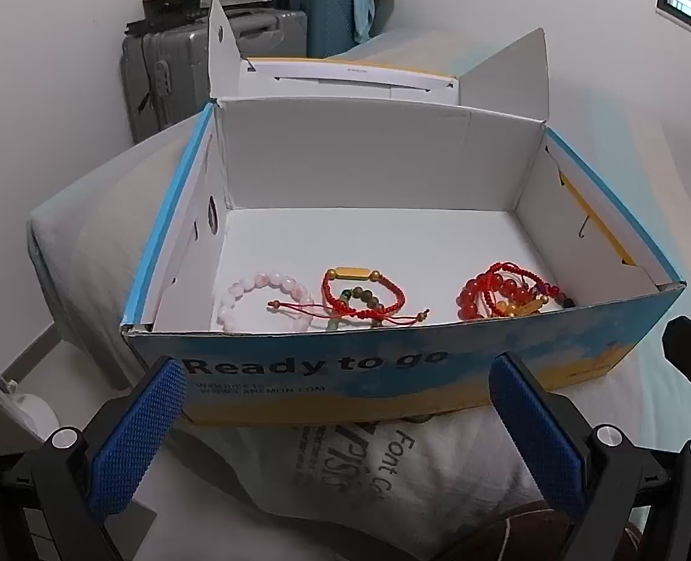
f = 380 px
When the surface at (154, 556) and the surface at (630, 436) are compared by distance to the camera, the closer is the surface at (630, 436).
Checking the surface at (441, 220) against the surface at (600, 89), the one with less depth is the surface at (441, 220).
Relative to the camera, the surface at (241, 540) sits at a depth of 59.8 cm.
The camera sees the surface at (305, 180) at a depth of 35.4 cm.
